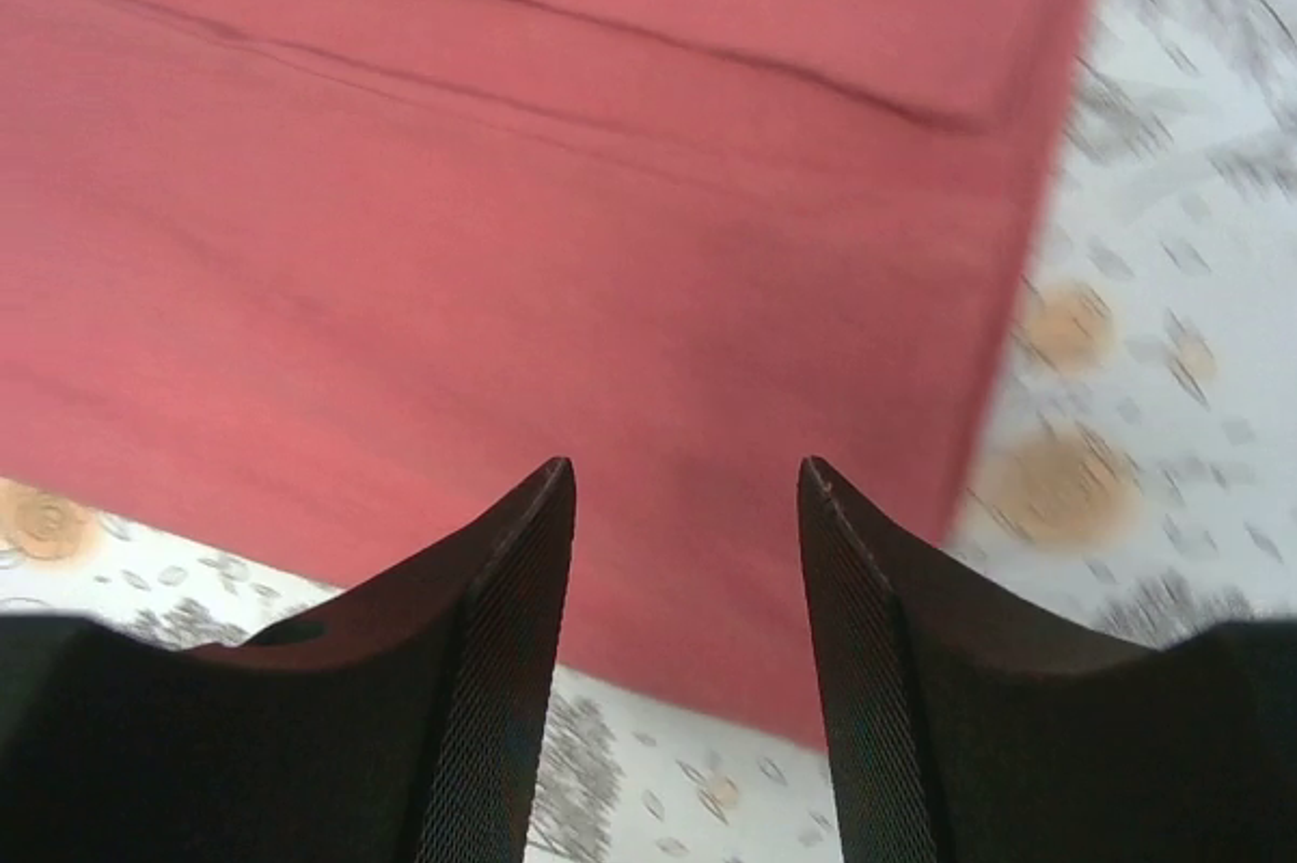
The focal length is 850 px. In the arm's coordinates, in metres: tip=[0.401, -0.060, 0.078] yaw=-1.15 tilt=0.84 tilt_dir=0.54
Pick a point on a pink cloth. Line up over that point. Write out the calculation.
Pink cloth: pixel (434, 165)
Where the gripper would land: (720, 432)
Error right in the picture ≈ -0.075 m
Error up in the picture ≈ 0.068 m
Picture right, in the arm's axes = (cos(yaw), sin(yaw)) = (cos(-1.15), sin(-1.15)) = (0.408, -0.913)
Picture up, in the arm's axes = (-sin(yaw), cos(yaw)) = (0.913, 0.408)
Move = error right × picture right + error up × picture up = -0.075 × (0.408, -0.913) + 0.068 × (0.913, 0.408) = (0.031, 0.096) m
Goal = tip + move = (0.401, -0.060) + (0.031, 0.096) = (0.432, 0.036) m
Length of the move = √(0.031² + 0.096²) = 0.101 m
Lined up to begin with (within 0.02 m)? 0.101 ≥ 0.02, so no
